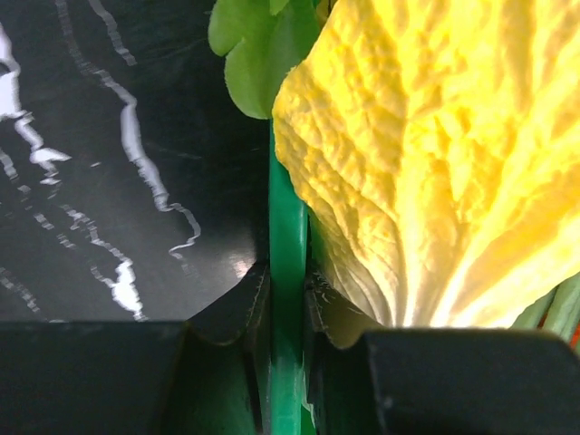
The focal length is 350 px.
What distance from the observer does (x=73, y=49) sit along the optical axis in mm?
139

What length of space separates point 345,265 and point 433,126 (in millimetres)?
51

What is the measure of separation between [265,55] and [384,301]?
3.54 inches

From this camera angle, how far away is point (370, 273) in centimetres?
11.2

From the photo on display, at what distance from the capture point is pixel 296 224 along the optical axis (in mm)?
122

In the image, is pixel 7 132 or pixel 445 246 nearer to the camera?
pixel 445 246

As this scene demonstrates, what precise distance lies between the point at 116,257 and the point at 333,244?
11.1 centimetres

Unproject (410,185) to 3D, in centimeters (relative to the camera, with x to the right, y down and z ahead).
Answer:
(3.4, -1.0, 10.0)

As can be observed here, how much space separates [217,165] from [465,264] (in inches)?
4.33

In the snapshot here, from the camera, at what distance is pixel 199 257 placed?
17.5 centimetres

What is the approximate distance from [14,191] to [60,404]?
0.526 ft

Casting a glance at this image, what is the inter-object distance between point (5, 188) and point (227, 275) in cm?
10.5

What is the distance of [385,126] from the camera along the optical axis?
95 millimetres

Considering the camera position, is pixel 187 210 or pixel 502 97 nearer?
pixel 502 97

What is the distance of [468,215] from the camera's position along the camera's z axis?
0.100m

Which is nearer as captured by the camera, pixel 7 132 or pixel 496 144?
pixel 496 144

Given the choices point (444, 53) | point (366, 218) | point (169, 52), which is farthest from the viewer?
point (169, 52)

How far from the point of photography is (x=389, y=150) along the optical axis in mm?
97

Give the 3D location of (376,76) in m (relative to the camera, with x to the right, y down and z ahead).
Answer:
(0.022, -0.038, 0.092)

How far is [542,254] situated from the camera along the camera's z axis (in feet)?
0.327

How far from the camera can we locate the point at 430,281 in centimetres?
10.9

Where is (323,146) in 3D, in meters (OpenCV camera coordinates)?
(0.009, -0.021, 0.101)

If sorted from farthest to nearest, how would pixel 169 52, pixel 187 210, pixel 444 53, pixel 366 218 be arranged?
pixel 187 210 > pixel 169 52 > pixel 366 218 > pixel 444 53
